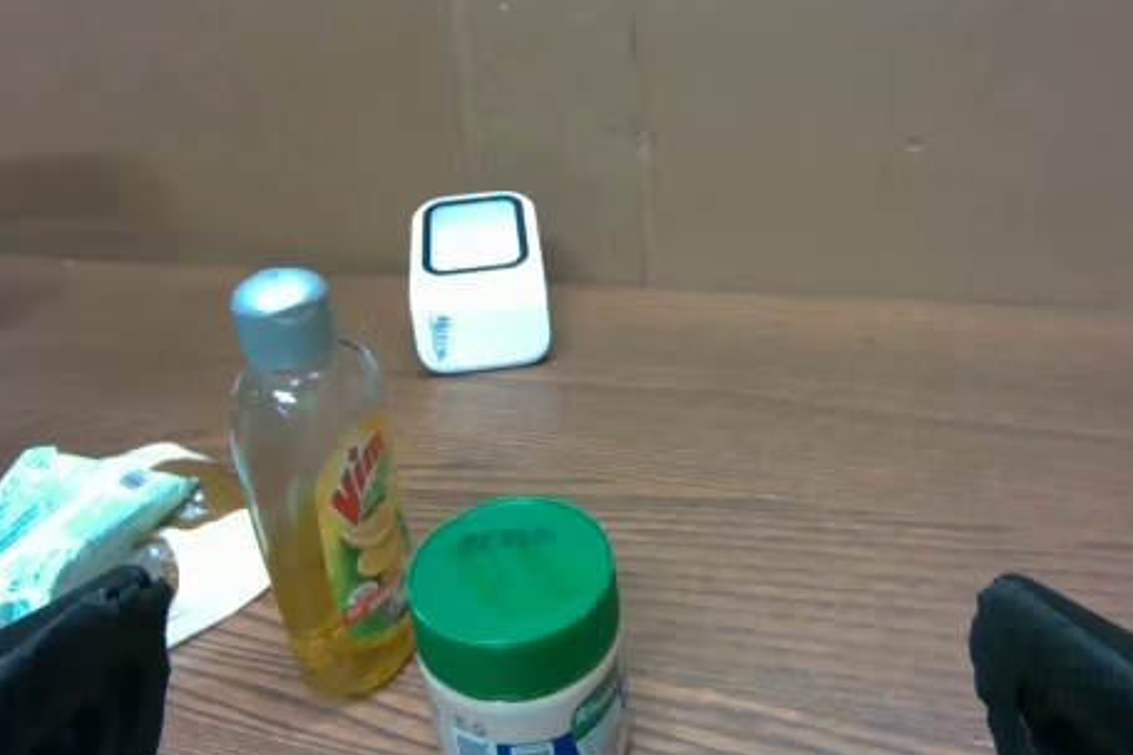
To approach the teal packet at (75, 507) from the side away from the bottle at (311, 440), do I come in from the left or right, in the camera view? left
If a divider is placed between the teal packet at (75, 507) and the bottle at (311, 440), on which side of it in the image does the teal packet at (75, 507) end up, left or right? left
